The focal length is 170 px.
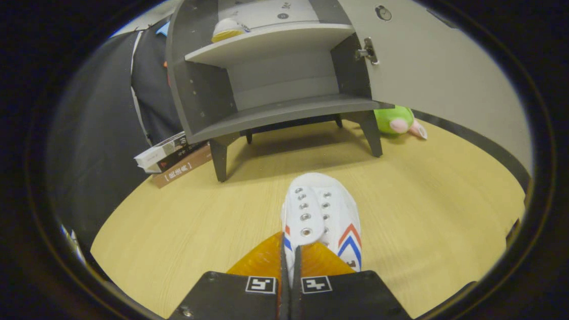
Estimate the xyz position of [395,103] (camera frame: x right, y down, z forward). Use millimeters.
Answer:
(157, -98, 188)

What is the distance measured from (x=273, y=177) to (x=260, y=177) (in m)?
0.028

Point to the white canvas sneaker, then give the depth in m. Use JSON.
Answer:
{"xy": [321, 216], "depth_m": 0.138}

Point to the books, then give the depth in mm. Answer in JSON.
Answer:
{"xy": [174, 158], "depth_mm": 426}

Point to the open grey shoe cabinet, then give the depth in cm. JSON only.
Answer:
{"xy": [273, 74], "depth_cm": 46.4}

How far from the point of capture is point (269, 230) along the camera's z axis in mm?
190

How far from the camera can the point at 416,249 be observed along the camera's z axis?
0.106 m

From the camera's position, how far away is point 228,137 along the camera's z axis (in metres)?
0.339

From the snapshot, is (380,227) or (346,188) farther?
(346,188)

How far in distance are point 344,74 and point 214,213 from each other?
481 mm

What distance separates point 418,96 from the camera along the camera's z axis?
0.449ft

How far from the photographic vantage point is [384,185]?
0.741ft

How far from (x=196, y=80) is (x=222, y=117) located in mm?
138

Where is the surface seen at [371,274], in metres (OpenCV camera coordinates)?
(0.049, 0.072, 0.062)

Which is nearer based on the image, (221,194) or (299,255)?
(299,255)

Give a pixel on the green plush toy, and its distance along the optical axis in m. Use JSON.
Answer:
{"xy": [396, 120], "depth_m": 0.345}

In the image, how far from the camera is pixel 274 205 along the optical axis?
0.237 meters

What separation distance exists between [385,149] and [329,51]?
38.6cm

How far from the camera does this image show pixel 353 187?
241 millimetres

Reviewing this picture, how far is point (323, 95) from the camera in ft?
1.475

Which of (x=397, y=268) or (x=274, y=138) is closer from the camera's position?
(x=397, y=268)
